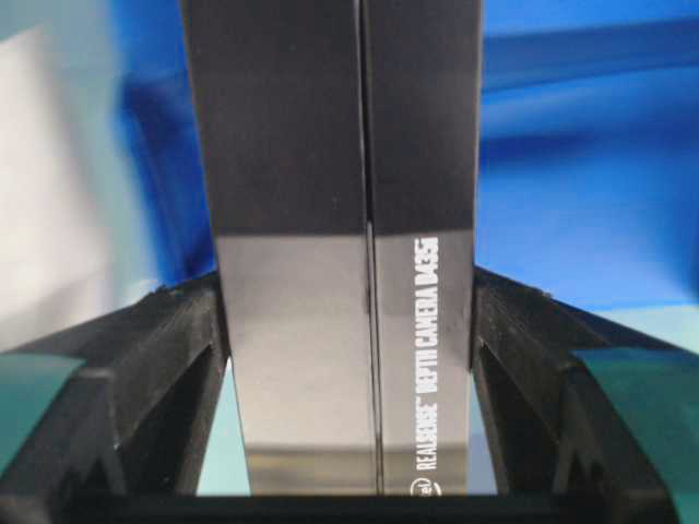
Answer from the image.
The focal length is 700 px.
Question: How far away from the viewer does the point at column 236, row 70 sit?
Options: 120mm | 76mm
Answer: 120mm

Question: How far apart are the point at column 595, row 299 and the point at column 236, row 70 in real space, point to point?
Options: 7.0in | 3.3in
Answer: 7.0in

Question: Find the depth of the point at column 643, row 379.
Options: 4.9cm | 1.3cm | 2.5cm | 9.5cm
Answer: 9.5cm

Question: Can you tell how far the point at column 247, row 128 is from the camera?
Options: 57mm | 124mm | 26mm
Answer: 124mm

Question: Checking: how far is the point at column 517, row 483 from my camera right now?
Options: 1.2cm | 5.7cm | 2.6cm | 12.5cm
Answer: 12.5cm

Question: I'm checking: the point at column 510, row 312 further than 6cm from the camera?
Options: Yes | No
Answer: Yes

